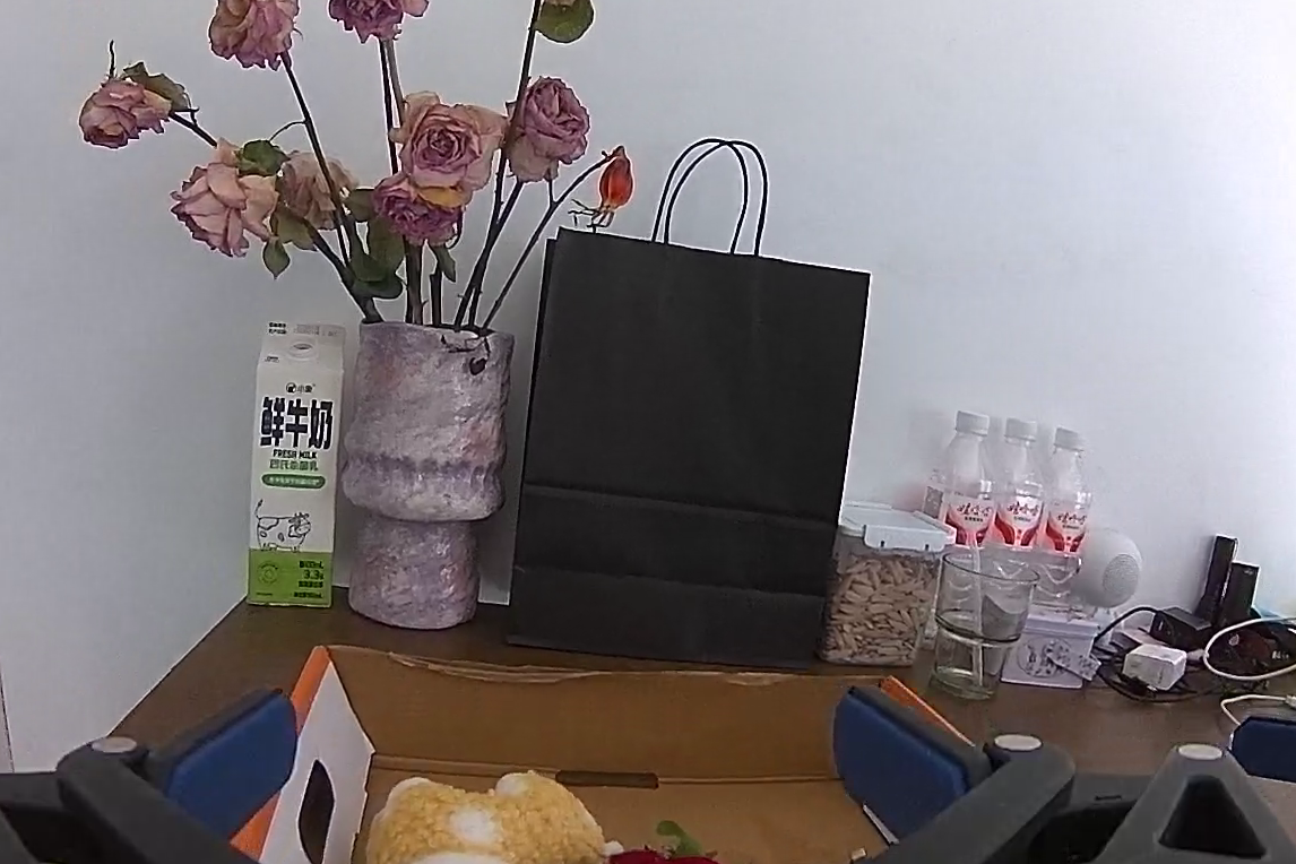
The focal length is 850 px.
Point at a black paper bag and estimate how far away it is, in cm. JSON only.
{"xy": [696, 379], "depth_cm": 64.6}
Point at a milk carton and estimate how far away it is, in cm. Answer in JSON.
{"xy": [300, 359], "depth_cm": 64.6}
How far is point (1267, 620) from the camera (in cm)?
72.9
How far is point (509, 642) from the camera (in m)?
0.67
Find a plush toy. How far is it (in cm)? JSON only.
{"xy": [450, 854], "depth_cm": 29.4}
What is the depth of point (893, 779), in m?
0.11
